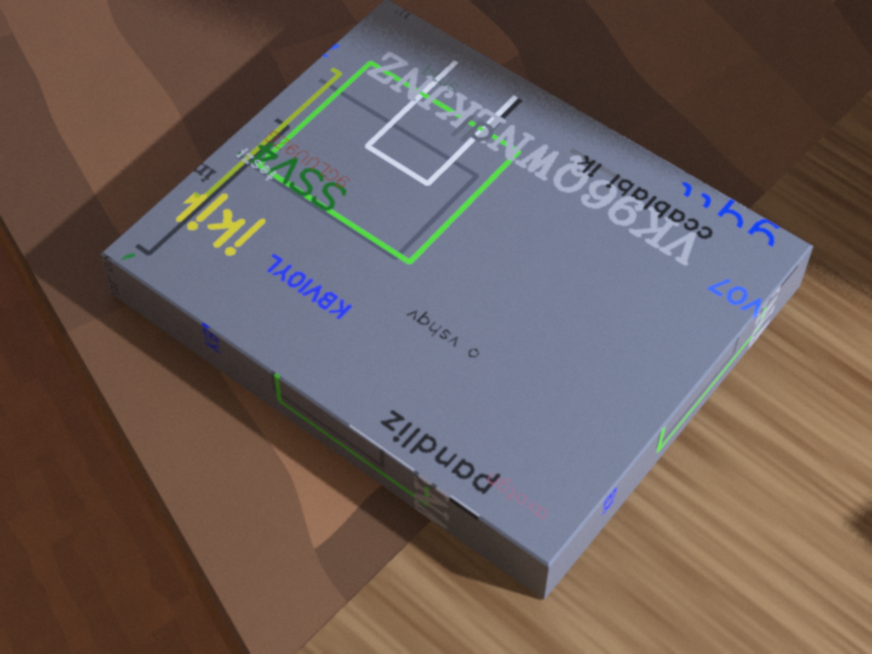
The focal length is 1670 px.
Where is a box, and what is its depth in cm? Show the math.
Location: (461, 287)
Edge pixels: (250, 120), (684, 427)
Size in the image = √((684 − 250)² + (427 − 120)²) = 532 px
Real size ≈ 18.4 cm
Distance = focal length × real size / size in the image = 1670 × 18.4 / 532 = 57.8 cm
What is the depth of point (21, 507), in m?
1.419
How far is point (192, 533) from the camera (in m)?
0.520
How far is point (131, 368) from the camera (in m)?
0.554
